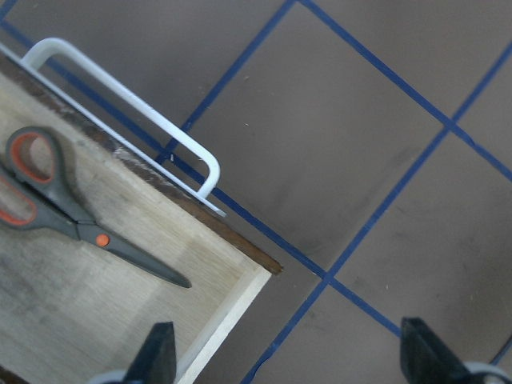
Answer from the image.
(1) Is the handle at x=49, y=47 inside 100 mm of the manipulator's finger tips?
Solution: No
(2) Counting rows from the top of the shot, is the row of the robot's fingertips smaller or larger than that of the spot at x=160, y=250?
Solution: Larger
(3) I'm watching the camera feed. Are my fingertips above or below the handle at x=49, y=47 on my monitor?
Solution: Below
